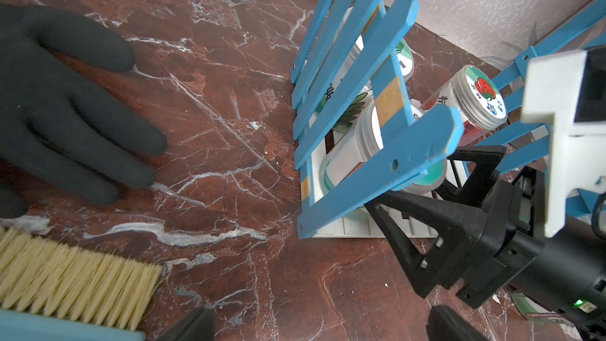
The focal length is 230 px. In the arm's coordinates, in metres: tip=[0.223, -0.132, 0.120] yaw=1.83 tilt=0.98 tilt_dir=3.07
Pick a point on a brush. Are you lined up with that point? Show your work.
Brush: at (63, 281)
Spot straight below the gripper: (260, 310)
Gap right in the picture ≈ -0.125 m
Gap up in the picture ≈ 0.017 m
Picture right, in the arm's axes = (cos(yaw), sin(yaw)) = (cos(1.83), sin(1.83)) = (-0.256, 0.967)
Picture up, in the arm's axes = (-sin(yaw), cos(yaw)) = (-0.967, -0.256)
Move = gap right × picture right + gap up × picture up = -0.125 × (-0.256, 0.967) + 0.017 × (-0.967, -0.256) = (0.016, -0.125) m
Target = tip + move = (0.223, -0.132) + (0.016, -0.125) = (0.239, -0.257) m
Distance to move = √(0.016² + (-0.125)²) = 0.126 m
Lined up (within 0.02 m)? 0.126 ≥ 0.02, so no
